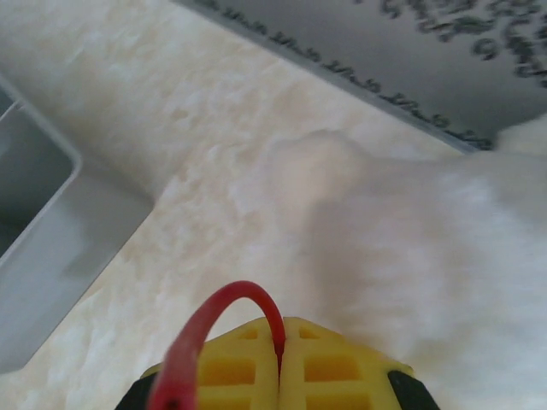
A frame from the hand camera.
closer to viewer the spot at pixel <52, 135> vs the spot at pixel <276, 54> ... the spot at pixel <52, 135>
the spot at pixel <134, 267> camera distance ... 234mm
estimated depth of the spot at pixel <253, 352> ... 71mm
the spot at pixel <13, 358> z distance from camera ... 215mm
